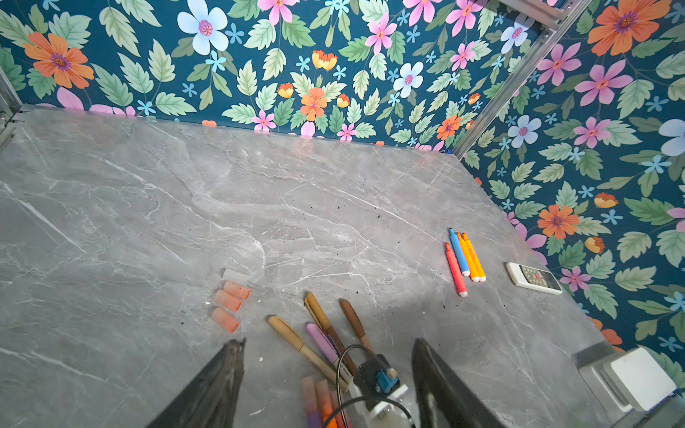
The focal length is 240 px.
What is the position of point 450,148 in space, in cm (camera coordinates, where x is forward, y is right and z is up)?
(89.4, 45.7, 24.1)

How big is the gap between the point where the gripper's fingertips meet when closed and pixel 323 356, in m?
0.28

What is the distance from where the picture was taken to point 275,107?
0.61 m

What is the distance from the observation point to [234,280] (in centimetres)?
36.3

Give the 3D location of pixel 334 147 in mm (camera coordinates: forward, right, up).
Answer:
(671, 17, 181)

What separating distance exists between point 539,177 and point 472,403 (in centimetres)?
86.8

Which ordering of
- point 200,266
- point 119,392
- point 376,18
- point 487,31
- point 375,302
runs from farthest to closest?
point 487,31 → point 376,18 → point 375,302 → point 200,266 → point 119,392

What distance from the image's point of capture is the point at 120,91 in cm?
49.3

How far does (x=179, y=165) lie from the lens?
0.47 metres

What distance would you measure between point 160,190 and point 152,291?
7.04 inches

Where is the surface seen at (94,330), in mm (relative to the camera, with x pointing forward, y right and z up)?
(282, -277, -125)

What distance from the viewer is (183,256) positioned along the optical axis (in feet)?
1.20

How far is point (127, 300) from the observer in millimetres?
310

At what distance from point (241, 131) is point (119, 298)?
41.4 centimetres

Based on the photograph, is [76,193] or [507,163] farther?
[507,163]

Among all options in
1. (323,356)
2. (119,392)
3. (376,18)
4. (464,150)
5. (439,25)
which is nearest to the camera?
(119,392)

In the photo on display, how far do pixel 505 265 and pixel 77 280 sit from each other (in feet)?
2.64

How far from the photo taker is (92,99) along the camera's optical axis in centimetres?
48.9

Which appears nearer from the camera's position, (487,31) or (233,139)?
(233,139)

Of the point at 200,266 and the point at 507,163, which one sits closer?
the point at 200,266

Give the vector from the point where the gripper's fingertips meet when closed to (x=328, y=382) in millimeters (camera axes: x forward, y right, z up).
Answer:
(226, 1, -157)

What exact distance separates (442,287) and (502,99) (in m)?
0.65

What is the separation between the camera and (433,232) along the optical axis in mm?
574

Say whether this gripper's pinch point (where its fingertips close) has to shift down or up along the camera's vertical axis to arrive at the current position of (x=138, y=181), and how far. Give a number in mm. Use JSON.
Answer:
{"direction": "up", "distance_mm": 110}

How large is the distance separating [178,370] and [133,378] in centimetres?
4.4

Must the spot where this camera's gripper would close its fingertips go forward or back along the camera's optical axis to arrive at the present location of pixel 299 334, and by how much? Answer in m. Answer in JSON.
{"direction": "forward", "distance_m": 0.253}

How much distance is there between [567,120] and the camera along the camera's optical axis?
0.64m
